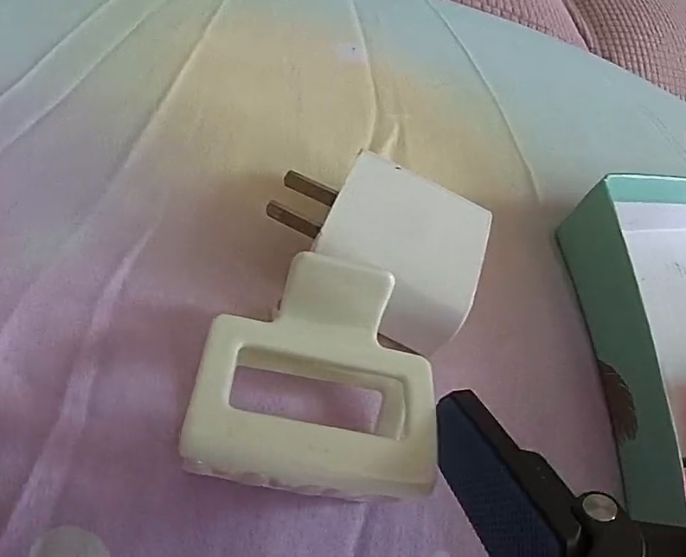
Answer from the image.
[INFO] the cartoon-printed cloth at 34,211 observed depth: 5 inches.
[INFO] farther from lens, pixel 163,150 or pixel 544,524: Pixel 163,150.
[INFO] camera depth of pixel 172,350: 5 inches.
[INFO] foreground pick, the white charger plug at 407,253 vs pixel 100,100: The white charger plug at 407,253.
